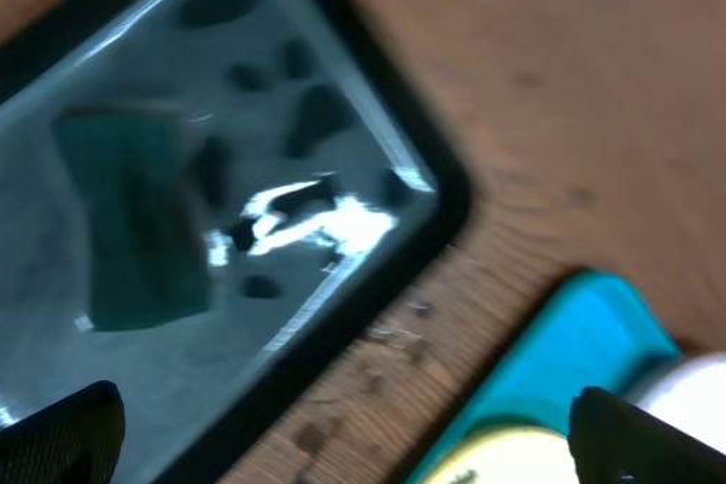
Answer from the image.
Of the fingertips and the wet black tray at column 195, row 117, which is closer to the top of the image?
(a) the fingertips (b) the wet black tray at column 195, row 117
(b) the wet black tray at column 195, row 117
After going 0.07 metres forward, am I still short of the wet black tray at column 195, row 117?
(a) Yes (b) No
(a) Yes
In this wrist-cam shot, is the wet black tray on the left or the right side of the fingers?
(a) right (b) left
(b) left
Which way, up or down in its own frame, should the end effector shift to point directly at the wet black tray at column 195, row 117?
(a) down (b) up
(b) up
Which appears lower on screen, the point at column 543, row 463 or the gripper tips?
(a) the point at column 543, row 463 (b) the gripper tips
(a) the point at column 543, row 463
